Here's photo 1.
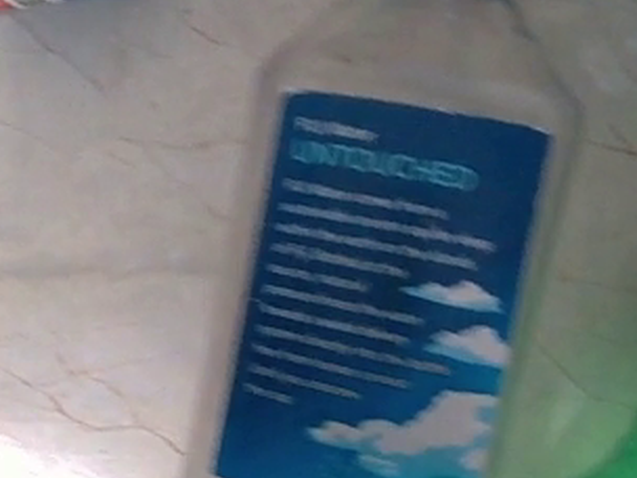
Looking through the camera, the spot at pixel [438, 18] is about 14.0 cm away.
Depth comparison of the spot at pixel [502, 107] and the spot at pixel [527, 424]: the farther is the spot at pixel [527, 424].
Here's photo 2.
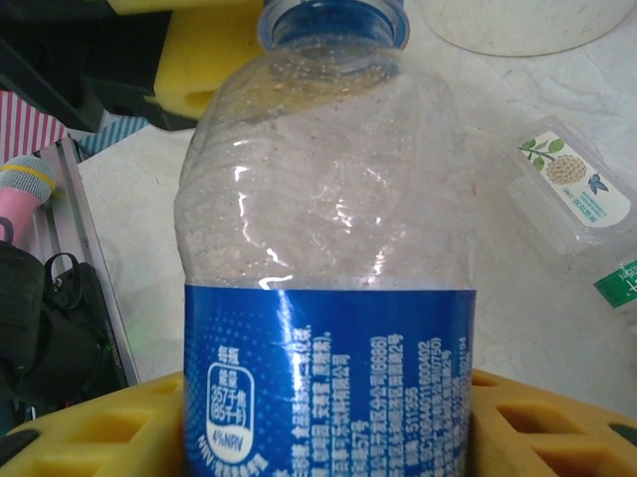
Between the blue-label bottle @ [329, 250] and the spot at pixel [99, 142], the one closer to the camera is the blue-label bottle @ [329, 250].
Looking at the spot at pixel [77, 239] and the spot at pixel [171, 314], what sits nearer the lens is the spot at pixel [171, 314].
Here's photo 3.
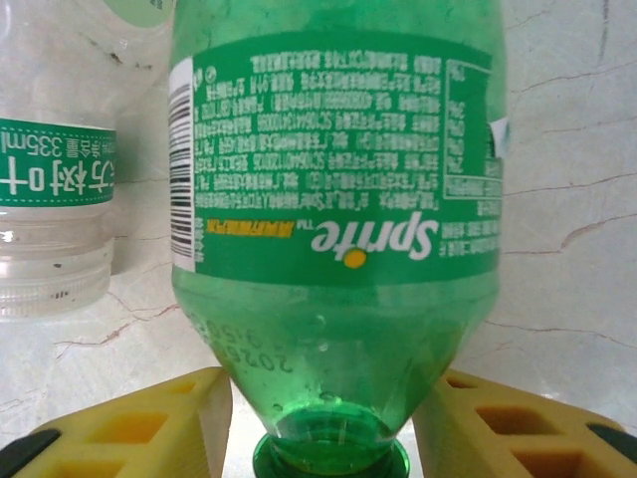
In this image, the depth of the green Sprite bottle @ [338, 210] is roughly 5.7 cm.
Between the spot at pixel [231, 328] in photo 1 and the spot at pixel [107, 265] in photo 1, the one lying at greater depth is the spot at pixel [107, 265] in photo 1.
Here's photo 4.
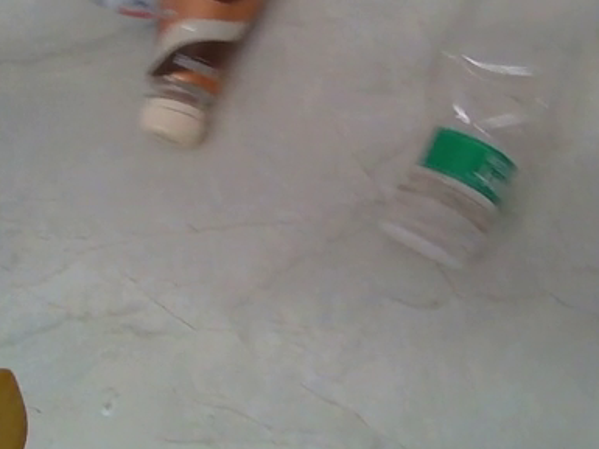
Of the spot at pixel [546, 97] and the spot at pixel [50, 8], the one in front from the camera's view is the spot at pixel [546, 97].
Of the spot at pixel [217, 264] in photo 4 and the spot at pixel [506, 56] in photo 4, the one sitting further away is the spot at pixel [217, 264] in photo 4.
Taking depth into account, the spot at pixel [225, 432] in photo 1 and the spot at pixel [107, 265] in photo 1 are 6.7 cm apart.
